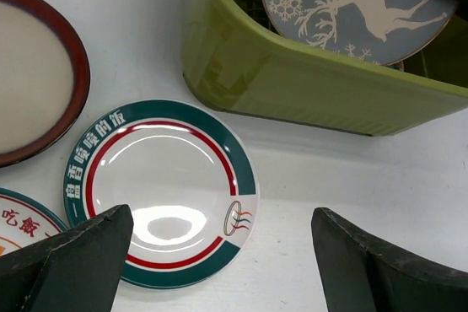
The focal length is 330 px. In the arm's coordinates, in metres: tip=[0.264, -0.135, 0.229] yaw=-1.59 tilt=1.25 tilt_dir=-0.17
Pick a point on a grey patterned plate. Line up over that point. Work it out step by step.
Grey patterned plate: at (374, 17)
Where the gripper would land: (146, 255)
Error right in the picture ≈ 0.205 m
Error up in the picture ≈ 0.253 m
Picture right, in the arm's axes = (cos(yaw), sin(yaw)) = (cos(-1.59), sin(-1.59)) = (-0.019, -1.000)
Picture up, in the arm's axes = (-sin(yaw), cos(yaw)) = (1.000, -0.019)
Move = error right × picture right + error up × picture up = 0.205 × (-0.019, -1.000) + 0.253 × (1.000, -0.019) = (0.249, -0.210) m
Target = tip + move = (0.264, -0.135) + (0.249, -0.210) = (0.513, -0.345) m
Length of the move = √(0.249² + (-0.210)²) = 0.326 m
Lined up before the move (within 0.02 m)? 0.326 ≥ 0.02, so no
